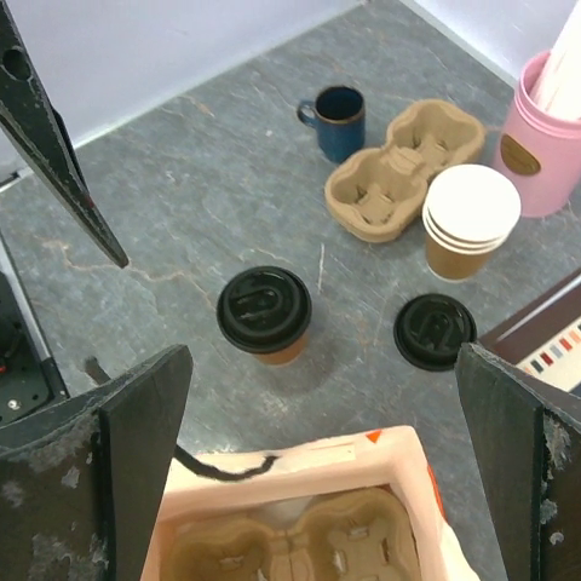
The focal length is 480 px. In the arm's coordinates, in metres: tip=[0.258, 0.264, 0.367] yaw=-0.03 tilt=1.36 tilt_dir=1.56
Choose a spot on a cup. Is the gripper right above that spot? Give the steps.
Cup: pixel (545, 151)
Where the gripper would land: (345, 483)
Error right in the image ≈ 0.215 m
Error up in the image ≈ 0.305 m
Image right, in the arm's axes = (cos(yaw), sin(yaw)) = (cos(-0.03), sin(-0.03)) = (1.000, -0.030)
Image up, in the arm's axes = (-sin(yaw), cos(yaw)) = (0.030, 1.000)
Move = error right × image right + error up × image up = 0.215 × (1.000, -0.030) + 0.305 × (0.030, 1.000) = (0.224, 0.299) m
Goal = tip + move = (0.258, 0.264) + (0.224, 0.299) = (0.482, 0.563) m
Length of the move = √(0.224² + 0.299²) = 0.374 m
Lined up (within 0.02 m)? 0.374 ≥ 0.02, so no
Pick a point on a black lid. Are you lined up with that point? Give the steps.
Black lid: pixel (432, 326)
Where the gripper would land: (345, 483)
Error right in the image ≈ 0.097 m
Error up in the image ≈ 0.156 m
Image right, in the arm's axes = (cos(yaw), sin(yaw)) = (cos(-0.03), sin(-0.03)) = (1.000, -0.030)
Image up, in the arm's axes = (-sin(yaw), cos(yaw)) = (0.030, 1.000)
Move = error right × image right + error up × image up = 0.097 × (1.000, -0.030) + 0.156 × (0.030, 1.000) = (0.102, 0.153) m
Goal = tip + move = (0.258, 0.264) + (0.102, 0.153) = (0.360, 0.417) m
Length of the move = √(0.102² + 0.153²) = 0.184 m
Lined up (within 0.02 m)? 0.184 ≥ 0.02, so no
